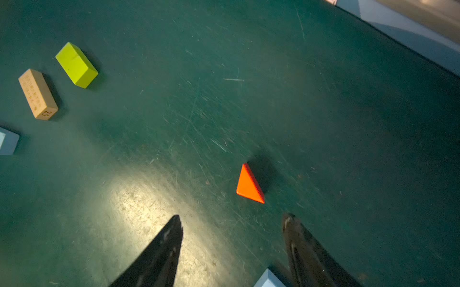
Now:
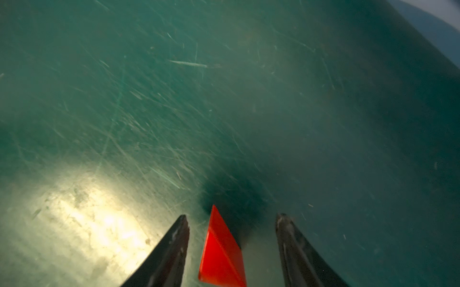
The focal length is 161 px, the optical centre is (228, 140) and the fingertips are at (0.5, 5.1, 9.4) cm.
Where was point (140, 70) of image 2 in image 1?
[207, 84]
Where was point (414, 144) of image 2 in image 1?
[398, 127]
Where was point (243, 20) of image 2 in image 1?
[266, 52]
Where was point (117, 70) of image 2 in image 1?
[195, 85]
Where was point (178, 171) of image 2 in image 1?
[226, 141]
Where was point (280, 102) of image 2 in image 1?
[290, 100]
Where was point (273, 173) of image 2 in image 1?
[285, 145]
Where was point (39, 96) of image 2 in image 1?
[157, 100]
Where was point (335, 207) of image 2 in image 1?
[332, 171]
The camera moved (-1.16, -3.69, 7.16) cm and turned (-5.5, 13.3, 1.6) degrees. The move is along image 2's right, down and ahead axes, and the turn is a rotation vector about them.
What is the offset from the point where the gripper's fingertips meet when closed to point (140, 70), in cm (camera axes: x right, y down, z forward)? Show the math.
Same point in image 1: (207, 84)
Lens distortion: small
Without the rotation = (207, 84) rotated by (5.5, -13.3, -1.6) degrees = (163, 63)
Disparity in x = 163 - 140 = 23 px
Pixels from centre = 163 - 228 = -65 px
Depth = (focal length × move right - pixels from centre × move ahead) / disparity = (161 × (-1.16) - (-65) × 7.16) / 23 = (-186.76 - (-465.4)) / 23 = 278.64 / 23 = 12.1 cm
Right of the camera ≈ -6.6 cm
Down from the camera ≈ -4.9 cm
Offset = (right, down, depth) - fingertips = (-6.6, -4.9, 12.1) - (0.5, 5.1, 9.4) = (-7.1, -10.0, 2.7) cm
Is that point where the fingertips would close? no
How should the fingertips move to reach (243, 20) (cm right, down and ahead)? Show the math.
Same point in image 1: (266, 52)
Lens distortion: small, but non-square pixels can throw off triangulation
Depth by eye ≈ 12.7 cm
Right of the camera ≈ 1.2 cm
Down from the camera ≈ -8.8 cm
Offset = (right, down, depth) - fingertips = (1.2, -8.8, 12.7) - (0.5, 5.1, 9.4) = (0.7, -13.9, 3.3) cm
Is that point where the fingertips would close? no
